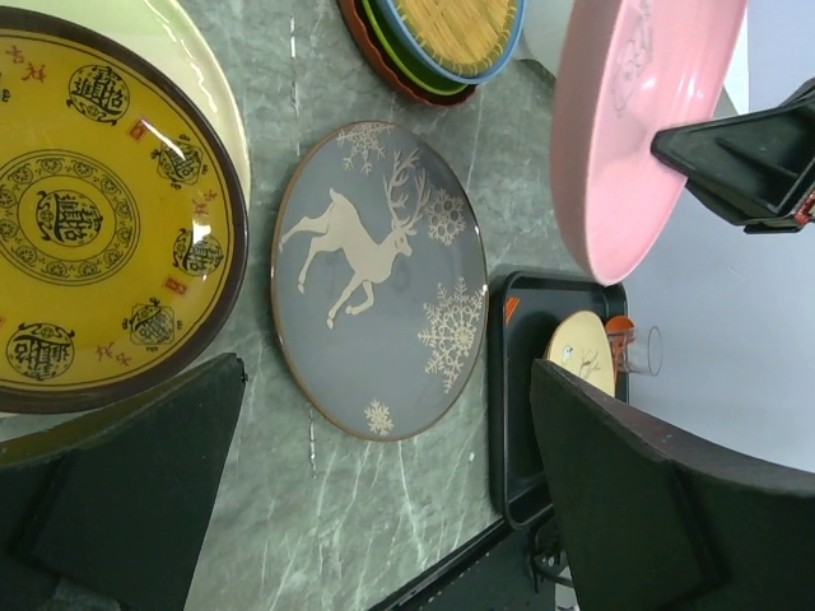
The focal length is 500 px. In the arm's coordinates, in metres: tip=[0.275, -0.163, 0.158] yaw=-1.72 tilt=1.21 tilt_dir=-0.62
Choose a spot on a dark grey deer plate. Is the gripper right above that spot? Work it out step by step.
Dark grey deer plate: at (380, 266)
Spot straight below the gripper: (176, 363)
Error right in the picture ≈ 0.136 m
Error up in the picture ≈ 0.067 m
Picture right, in the arm's axes = (cos(yaw), sin(yaw)) = (cos(-1.72), sin(-1.72)) = (-0.149, -0.989)
Picture up, in the arm's axes = (-sin(yaw), cos(yaw)) = (0.989, -0.149)
Move = error right · picture right + error up · picture up = 0.136 · (-0.149, -0.989) + 0.067 · (0.989, -0.149) = (0.046, -0.144) m
New position = tip + move = (0.275, -0.163) + (0.046, -0.144) = (0.321, -0.307) m
Distance to move = √(0.046² + (-0.144)²) = 0.151 m
Lined up (within 0.02 m)? 0.151 ≥ 0.02, so no
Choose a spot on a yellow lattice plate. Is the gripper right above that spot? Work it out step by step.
Yellow lattice plate: at (122, 222)
Spot straight below the gripper: (176, 363)
Error right in the picture ≈ -0.030 m
Error up in the picture ≈ 0.061 m
Picture right, in the arm's axes = (cos(yaw), sin(yaw)) = (cos(-1.72), sin(-1.72)) = (-0.149, -0.989)
Picture up, in the arm's axes = (-sin(yaw), cos(yaw)) = (0.989, -0.149)
Move = error right · picture right + error up · picture up = -0.030 · (-0.149, -0.989) + 0.061 · (0.989, -0.149) = (0.065, 0.021) m
New position = tip + move = (0.275, -0.163) + (0.065, 0.021) = (0.340, -0.142) m
Distance to move = √(0.065² + 0.021²) = 0.068 m
Lined up (within 0.02 m)? 0.068 ≥ 0.02, so no
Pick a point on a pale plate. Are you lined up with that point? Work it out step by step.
Pale plate: at (643, 64)
Spot straight below the gripper: (176, 363)
Error right in the picture ≈ 0.138 m
Error up in the picture ≈ 0.147 m
Picture right, in the arm's axes = (cos(yaw), sin(yaw)) = (cos(-1.72), sin(-1.72)) = (-0.149, -0.989)
Picture up, in the arm's axes = (-sin(yaw), cos(yaw)) = (0.989, -0.149)
Move = error right · picture right + error up · picture up = 0.138 · (-0.149, -0.989) + 0.147 · (0.989, -0.149) = (0.125, -0.158) m
New position = tip + move = (0.275, -0.163) + (0.125, -0.158) = (0.400, -0.321) m
Distance to move = √(0.125² + (-0.158)²) = 0.201 m
Lined up (within 0.02 m)? 0.201 ≥ 0.02, so no
